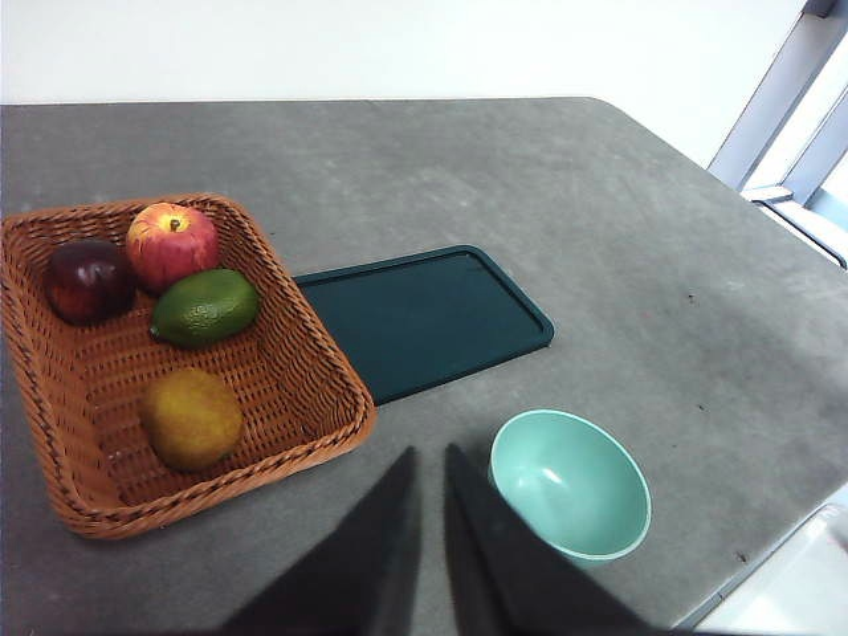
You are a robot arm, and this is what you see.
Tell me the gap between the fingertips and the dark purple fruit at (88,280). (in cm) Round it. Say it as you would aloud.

forty-one centimetres

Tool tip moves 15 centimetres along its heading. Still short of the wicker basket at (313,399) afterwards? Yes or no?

yes

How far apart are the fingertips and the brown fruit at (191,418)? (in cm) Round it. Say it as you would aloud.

thirty-one centimetres

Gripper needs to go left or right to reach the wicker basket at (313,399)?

left

